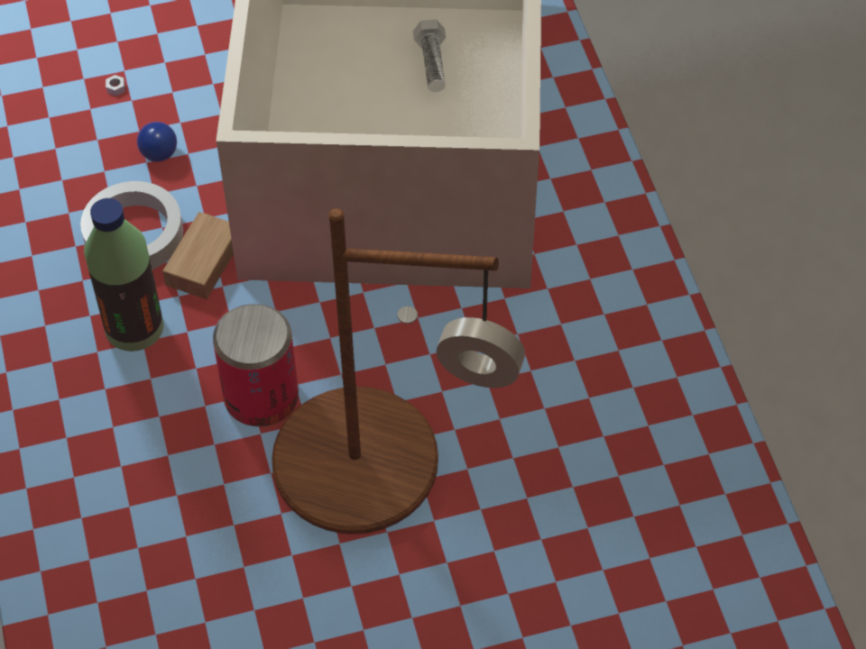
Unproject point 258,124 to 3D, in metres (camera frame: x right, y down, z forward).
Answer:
(-0.181, -0.207, 1.951)

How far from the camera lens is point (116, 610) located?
1.716 m

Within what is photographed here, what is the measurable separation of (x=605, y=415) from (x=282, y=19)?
0.627 m

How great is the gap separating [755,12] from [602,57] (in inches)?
11.10

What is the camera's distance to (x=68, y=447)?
181.4 cm

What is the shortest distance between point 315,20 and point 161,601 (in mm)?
734

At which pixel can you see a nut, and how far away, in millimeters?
(117, 88), 2062 millimeters

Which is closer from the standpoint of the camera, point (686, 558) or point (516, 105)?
point (686, 558)

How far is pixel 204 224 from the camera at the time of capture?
1934 mm

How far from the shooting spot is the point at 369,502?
69.38 inches

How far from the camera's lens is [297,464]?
70.31 inches

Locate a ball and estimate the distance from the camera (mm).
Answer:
(157, 141), 1983 mm

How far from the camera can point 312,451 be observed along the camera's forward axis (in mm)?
1794

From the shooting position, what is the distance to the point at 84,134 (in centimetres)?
203.8

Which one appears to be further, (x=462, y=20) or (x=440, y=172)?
(x=462, y=20)

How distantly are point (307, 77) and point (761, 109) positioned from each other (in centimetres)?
117.6

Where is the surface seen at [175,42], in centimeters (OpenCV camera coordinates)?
(-29.0, -31.7, 211.4)

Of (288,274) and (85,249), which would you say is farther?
(288,274)

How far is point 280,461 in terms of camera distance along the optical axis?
70.41 inches
